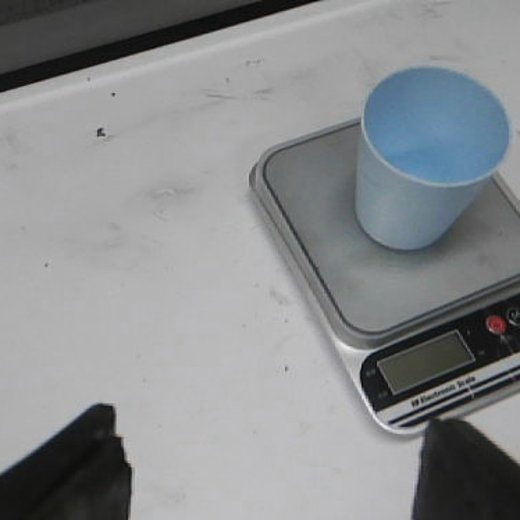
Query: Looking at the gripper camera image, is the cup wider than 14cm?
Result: no
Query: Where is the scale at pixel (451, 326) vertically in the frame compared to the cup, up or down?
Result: down
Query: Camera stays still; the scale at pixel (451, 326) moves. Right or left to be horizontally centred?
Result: left
